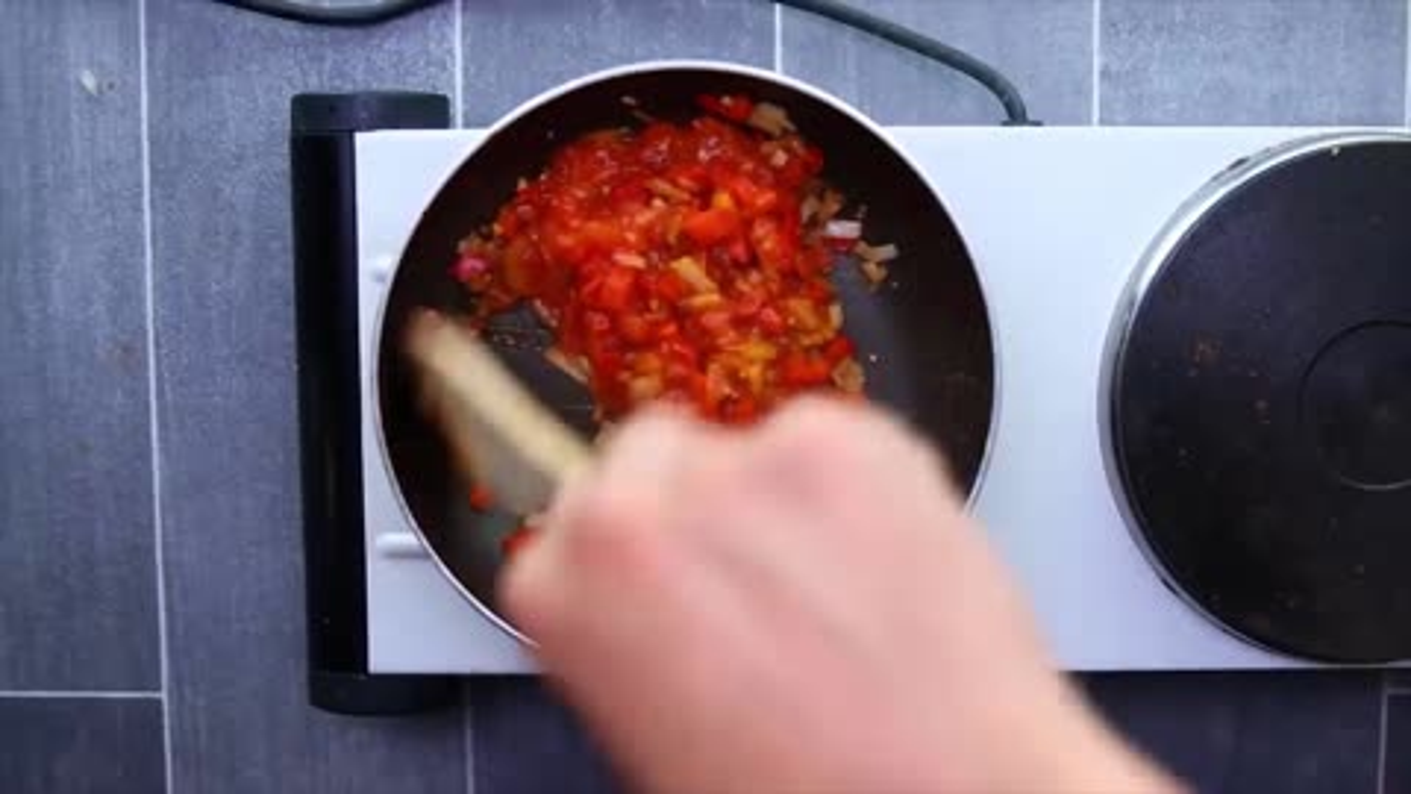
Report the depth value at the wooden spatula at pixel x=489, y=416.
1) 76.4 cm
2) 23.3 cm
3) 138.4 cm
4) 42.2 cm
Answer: 1
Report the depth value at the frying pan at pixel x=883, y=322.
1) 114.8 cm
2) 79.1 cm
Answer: 2
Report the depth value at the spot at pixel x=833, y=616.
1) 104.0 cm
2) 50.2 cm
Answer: 2
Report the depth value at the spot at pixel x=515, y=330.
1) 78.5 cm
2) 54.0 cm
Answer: 1
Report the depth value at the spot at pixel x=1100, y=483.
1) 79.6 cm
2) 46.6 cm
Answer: 1
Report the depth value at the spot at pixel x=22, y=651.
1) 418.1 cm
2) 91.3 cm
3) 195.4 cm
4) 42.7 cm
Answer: 2
